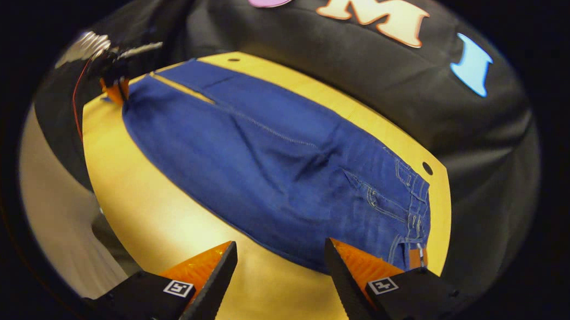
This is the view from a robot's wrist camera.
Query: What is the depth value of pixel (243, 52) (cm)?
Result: 71.1 cm
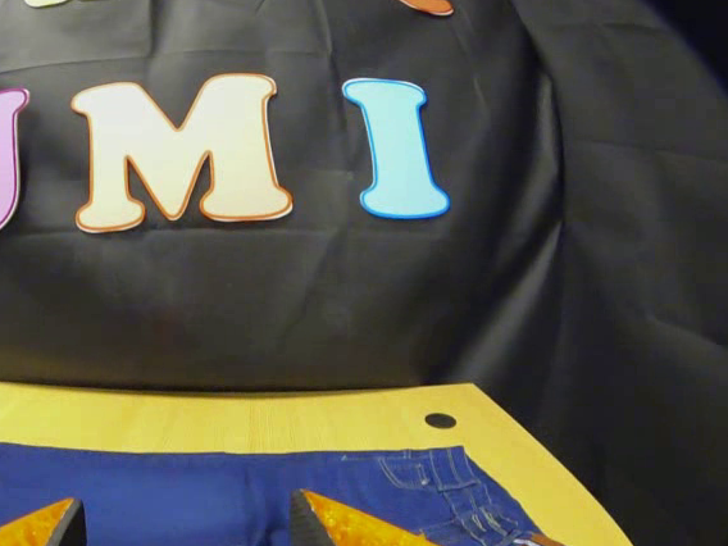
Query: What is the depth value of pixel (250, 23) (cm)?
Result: 69.0 cm
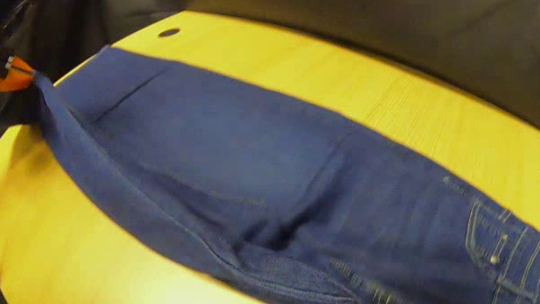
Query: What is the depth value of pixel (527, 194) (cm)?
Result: 29.4 cm
